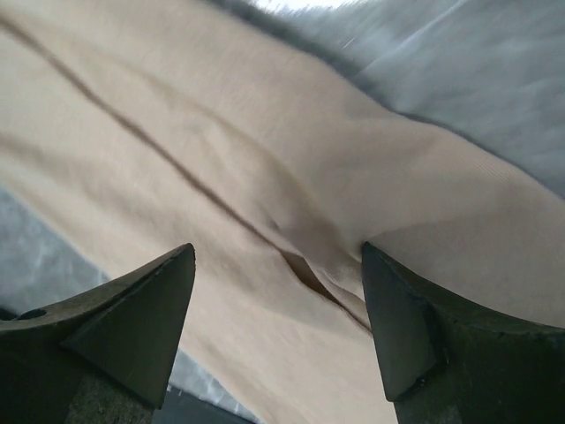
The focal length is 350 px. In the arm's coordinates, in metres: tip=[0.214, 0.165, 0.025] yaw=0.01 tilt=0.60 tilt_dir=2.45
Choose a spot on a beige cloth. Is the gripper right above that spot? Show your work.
Beige cloth: at (161, 125)
Going straight down, the gripper lands at: (291, 239)
Offset right in the picture ≈ -0.073 m
Offset up in the picture ≈ 0.044 m
Picture right, in the arm's axes = (cos(yaw), sin(yaw)) = (cos(0.01), sin(0.01)) = (1.000, 0.010)
Picture up, in the arm's axes = (-sin(yaw), cos(yaw)) = (-0.010, 1.000)
Move = offset right × picture right + offset up × picture up = -0.073 × (1.000, 0.010) + 0.044 × (-0.010, 1.000) = (-0.073, 0.043) m
Target = tip + move = (0.214, 0.165) + (-0.073, 0.043) = (0.141, 0.208) m
Length of the move = √((-0.073)² + 0.043²) = 0.085 m
Lined up (within 0.02 m)? 0.085 ≥ 0.02, so no
